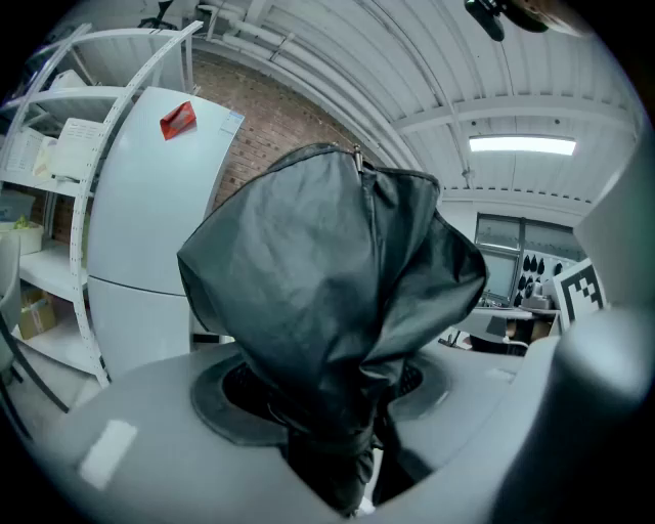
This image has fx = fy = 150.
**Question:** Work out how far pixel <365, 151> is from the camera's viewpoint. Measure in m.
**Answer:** 1.783 m.

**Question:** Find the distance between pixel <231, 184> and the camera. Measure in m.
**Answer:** 1.015 m.

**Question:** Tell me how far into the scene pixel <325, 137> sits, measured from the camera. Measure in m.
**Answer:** 1.406 m.

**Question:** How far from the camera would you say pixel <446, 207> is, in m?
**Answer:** 2.610 m.

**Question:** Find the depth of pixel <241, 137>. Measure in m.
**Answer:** 0.956 m.

